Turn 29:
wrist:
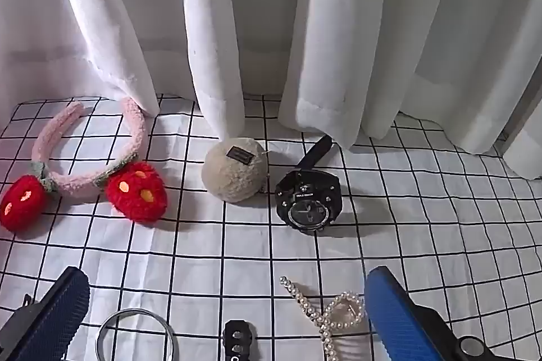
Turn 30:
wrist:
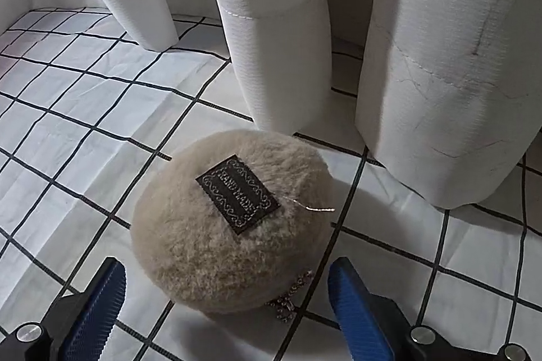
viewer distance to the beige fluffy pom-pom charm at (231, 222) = 4.1 inches
